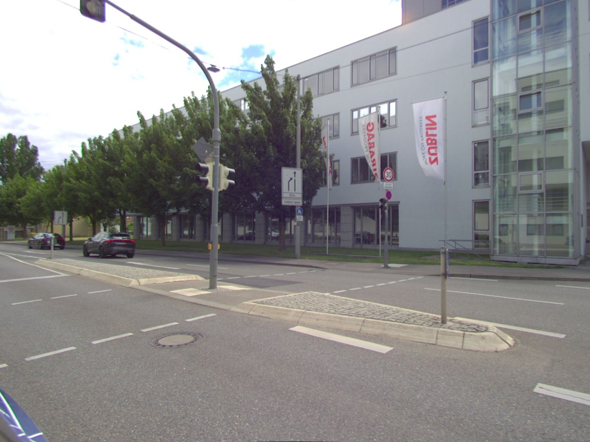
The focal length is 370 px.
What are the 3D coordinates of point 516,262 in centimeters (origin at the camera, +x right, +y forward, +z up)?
(942, 1557, -174)

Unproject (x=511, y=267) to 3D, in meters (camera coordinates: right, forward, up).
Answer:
(8.35, 14.14, -1.73)

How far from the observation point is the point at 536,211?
16.7 m

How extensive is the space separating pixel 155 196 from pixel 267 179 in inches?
572

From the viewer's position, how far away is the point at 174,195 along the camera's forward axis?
92.7 ft

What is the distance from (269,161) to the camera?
2054cm

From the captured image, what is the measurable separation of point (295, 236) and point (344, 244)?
4.98 meters

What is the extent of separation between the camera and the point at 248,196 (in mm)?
22296

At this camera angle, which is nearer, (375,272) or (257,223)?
(375,272)

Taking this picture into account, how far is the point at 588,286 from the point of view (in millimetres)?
9740

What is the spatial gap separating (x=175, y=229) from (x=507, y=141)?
35.9 meters

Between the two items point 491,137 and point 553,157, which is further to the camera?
point 491,137

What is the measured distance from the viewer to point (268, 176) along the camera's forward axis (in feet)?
70.3

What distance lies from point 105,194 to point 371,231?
2598 centimetres

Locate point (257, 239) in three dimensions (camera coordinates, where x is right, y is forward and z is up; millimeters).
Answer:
(-3483, 34578, -1690)

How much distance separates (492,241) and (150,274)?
19374 millimetres

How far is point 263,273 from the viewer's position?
13.4 meters

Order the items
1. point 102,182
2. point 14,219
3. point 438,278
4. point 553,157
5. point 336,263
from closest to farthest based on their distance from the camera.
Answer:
point 438,278
point 336,263
point 553,157
point 102,182
point 14,219

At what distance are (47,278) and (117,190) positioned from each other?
80.5 feet

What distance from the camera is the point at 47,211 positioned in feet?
154

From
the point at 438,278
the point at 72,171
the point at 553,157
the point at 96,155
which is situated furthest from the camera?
the point at 72,171

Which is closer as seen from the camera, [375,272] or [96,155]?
[375,272]

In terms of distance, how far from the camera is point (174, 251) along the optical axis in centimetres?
2780
